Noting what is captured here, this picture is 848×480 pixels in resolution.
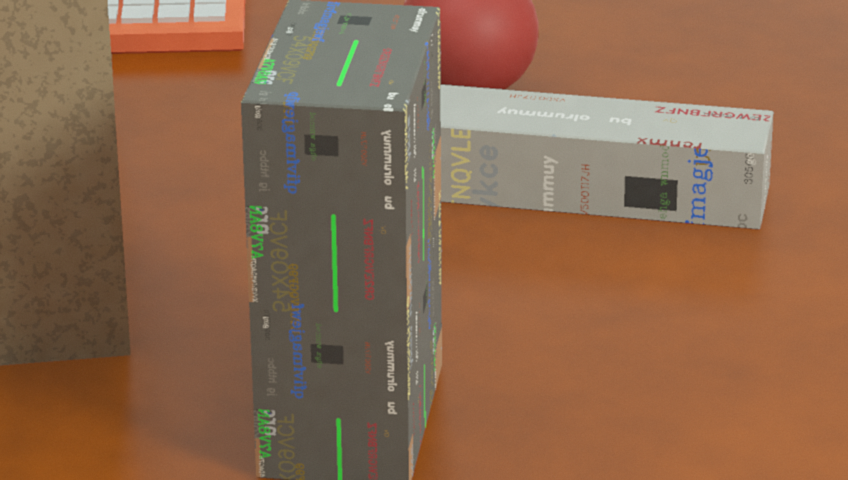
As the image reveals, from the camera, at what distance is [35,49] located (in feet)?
3.715

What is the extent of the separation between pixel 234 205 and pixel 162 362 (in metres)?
0.147

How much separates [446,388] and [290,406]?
3.92 inches

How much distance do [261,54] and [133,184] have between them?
0.159 metres

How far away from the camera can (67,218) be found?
1.169m

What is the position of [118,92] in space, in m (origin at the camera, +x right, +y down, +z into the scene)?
(-0.156, -0.075, 1.438)

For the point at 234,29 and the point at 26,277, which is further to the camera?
the point at 234,29

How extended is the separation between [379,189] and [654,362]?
0.198 meters

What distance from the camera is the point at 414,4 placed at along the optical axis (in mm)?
1404

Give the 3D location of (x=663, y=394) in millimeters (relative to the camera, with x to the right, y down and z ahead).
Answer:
(99, 64, 1172)

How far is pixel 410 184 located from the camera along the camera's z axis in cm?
106.0

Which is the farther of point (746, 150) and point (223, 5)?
point (223, 5)

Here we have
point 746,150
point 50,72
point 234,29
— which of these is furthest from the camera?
point 234,29

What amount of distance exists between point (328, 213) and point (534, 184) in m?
0.270

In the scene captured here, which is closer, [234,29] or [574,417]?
[574,417]

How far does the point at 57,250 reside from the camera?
3.857 ft

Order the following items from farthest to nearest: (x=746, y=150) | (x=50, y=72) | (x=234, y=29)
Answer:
(x=234, y=29), (x=746, y=150), (x=50, y=72)

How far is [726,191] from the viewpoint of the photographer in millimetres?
1294

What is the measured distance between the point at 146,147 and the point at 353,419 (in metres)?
0.325

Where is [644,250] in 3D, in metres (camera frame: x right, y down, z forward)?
(0.100, 0.005, 1.284)

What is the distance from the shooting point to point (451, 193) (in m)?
1.324

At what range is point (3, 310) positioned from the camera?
3.888ft

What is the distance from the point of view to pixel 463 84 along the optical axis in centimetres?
140.2
